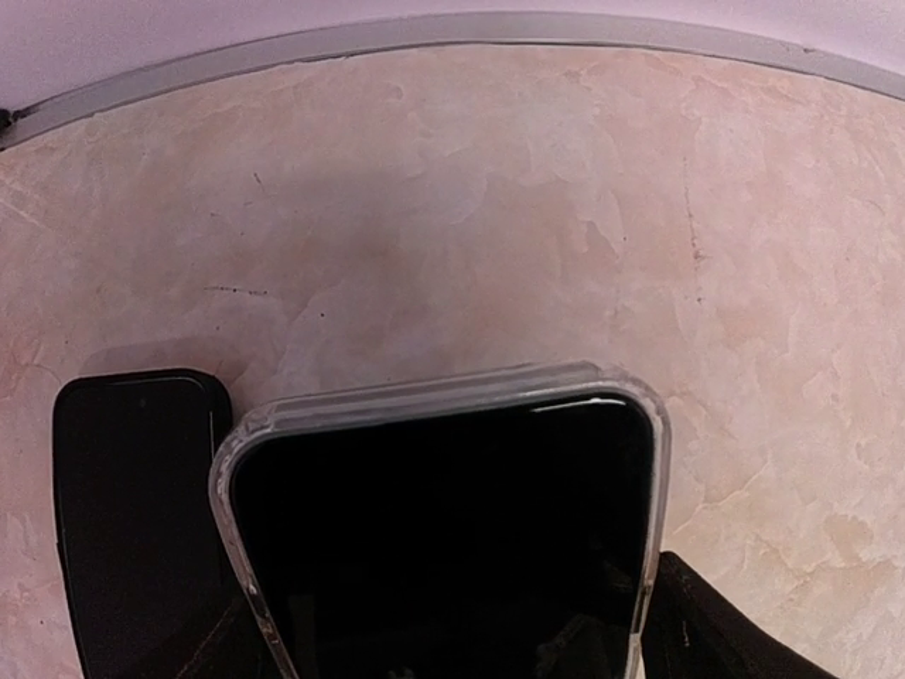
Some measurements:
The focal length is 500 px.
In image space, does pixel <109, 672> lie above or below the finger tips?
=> below
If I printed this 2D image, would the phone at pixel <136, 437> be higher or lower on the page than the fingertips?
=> higher
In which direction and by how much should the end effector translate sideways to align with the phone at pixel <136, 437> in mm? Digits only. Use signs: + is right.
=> -103
